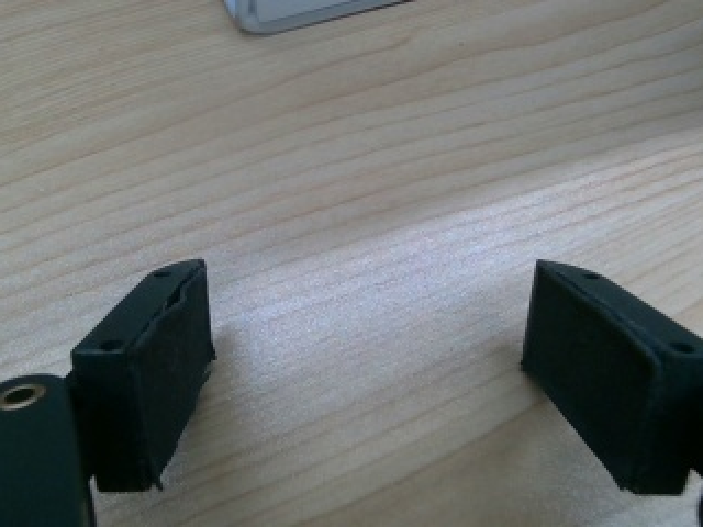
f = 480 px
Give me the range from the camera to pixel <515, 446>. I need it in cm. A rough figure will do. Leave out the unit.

10

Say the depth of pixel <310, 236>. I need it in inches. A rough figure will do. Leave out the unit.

5

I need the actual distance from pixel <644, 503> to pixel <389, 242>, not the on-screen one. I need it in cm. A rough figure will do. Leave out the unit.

7

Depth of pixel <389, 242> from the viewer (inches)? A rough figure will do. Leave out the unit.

5

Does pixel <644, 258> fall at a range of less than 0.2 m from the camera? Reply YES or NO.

YES

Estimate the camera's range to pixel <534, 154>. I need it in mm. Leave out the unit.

138

